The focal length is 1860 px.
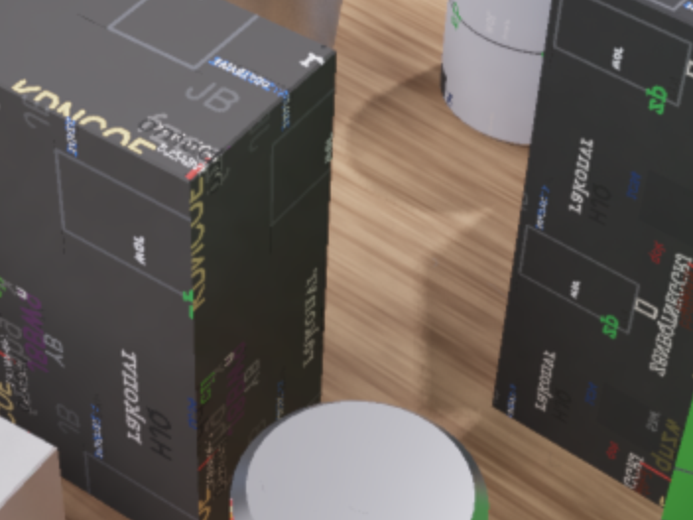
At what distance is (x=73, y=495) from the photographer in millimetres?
620

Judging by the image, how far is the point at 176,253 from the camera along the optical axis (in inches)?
19.88

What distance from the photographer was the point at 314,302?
587mm

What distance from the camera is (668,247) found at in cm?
55.6

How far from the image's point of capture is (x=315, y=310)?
592 millimetres

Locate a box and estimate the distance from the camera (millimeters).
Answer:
[130,221], 509 millimeters

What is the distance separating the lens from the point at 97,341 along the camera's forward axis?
0.557 m

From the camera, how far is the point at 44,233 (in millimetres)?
539

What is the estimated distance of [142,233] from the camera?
0.509 metres
